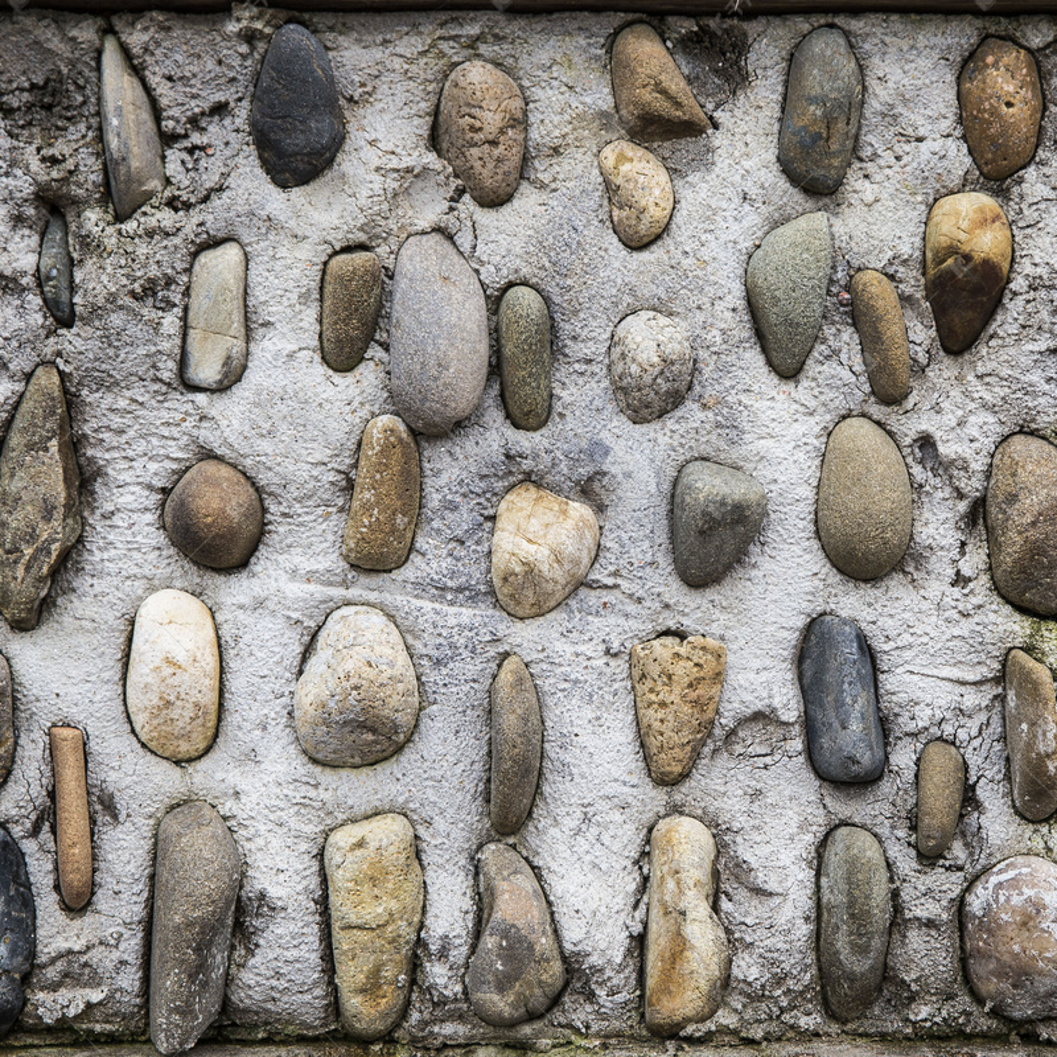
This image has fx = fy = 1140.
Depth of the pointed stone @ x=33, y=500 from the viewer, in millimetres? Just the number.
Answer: 489
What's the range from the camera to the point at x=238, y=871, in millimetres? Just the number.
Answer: 498
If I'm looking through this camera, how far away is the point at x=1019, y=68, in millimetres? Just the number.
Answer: 508
